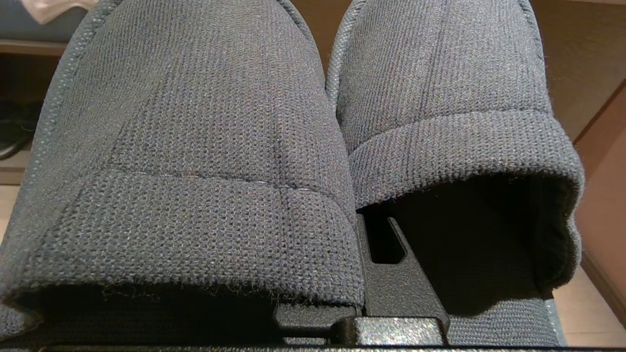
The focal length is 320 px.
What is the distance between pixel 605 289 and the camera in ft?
2.683

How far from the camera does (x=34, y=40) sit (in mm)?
669

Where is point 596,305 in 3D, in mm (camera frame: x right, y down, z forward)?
(724, 335, 796)

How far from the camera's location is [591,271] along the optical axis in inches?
33.62

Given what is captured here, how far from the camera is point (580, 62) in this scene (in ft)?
2.962

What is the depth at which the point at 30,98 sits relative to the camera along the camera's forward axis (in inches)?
40.26

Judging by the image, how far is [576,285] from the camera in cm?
83.0

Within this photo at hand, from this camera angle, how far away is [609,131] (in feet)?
2.724

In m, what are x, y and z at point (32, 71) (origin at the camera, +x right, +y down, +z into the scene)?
(-1.034, -0.380, 1.143)

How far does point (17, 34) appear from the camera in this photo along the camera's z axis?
668 mm

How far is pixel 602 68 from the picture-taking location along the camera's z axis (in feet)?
2.762
